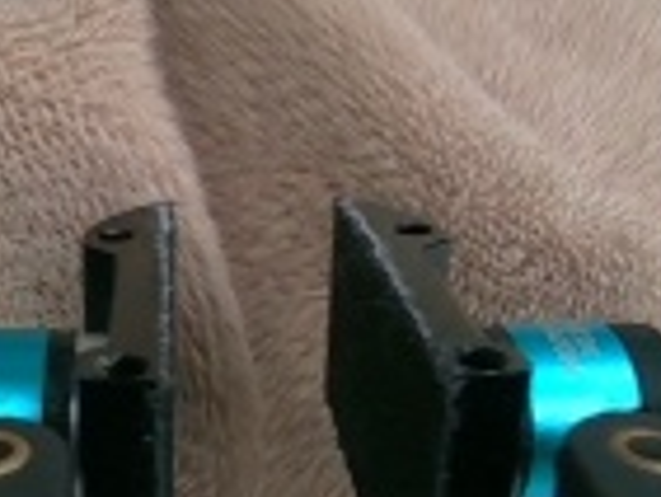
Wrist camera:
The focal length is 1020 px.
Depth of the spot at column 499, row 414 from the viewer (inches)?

3.1 in

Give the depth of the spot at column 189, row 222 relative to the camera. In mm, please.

129 mm

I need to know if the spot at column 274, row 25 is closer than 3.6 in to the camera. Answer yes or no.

no

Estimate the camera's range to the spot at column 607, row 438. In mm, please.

75 mm

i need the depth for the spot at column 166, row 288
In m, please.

0.090 m

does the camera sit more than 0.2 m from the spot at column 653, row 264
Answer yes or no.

no

